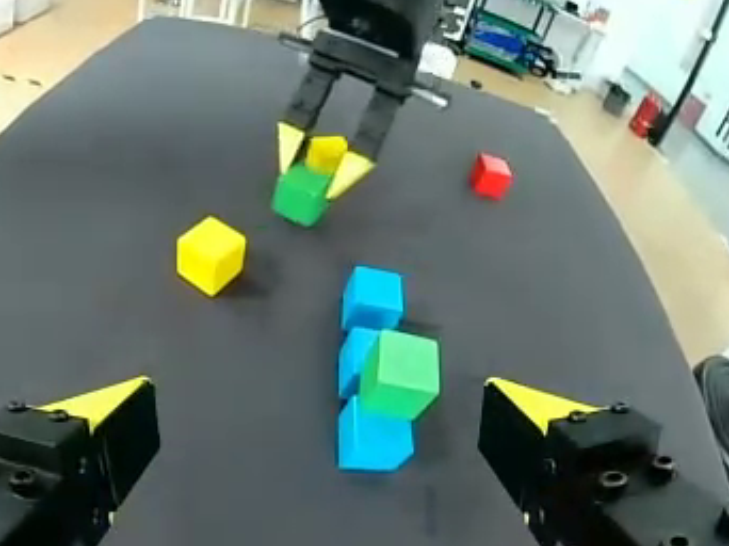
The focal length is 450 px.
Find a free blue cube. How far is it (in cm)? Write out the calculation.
Location: (371, 306)
Edges: (344, 298), (403, 298)
Span in the image = 403 − 344 = 59 px
Real span ≈ 3.5 cm
Distance from the camera = focal length × real span / span in the image = 450 × 3.5 / 59 = 26.7 cm
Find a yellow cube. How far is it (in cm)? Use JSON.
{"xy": [209, 252], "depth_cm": 25.4}
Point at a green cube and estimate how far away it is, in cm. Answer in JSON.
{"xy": [399, 382], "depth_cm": 18.6}
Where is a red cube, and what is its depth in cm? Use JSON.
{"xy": [489, 178], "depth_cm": 42.8}
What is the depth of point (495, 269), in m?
0.356
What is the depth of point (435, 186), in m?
0.428
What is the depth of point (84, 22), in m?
2.470
